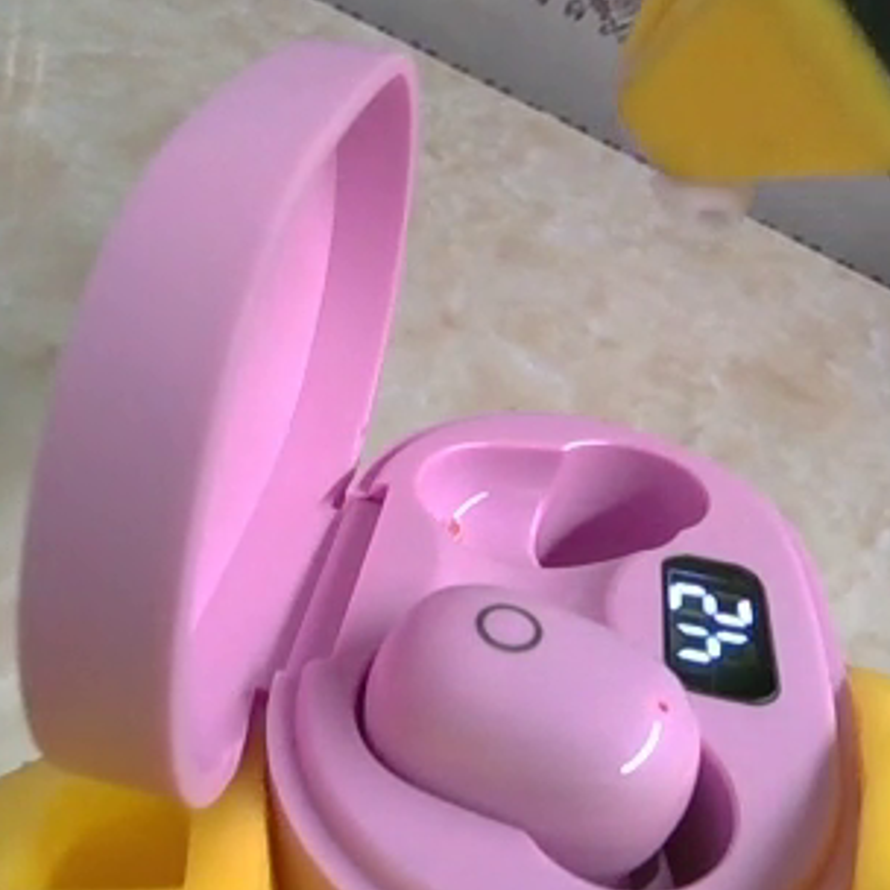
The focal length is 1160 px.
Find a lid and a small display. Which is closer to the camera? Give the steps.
Lid: at (223, 358), depth: about 5.7 cm
Small display: at (718, 639), depth: about 8.4 cm
Comparison: 5.7 < 8.4
Closer to the camera: lid
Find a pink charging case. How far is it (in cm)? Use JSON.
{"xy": [171, 592], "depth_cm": 5.6}
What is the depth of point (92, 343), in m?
0.057
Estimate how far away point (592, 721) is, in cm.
6.8
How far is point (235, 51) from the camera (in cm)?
63.4
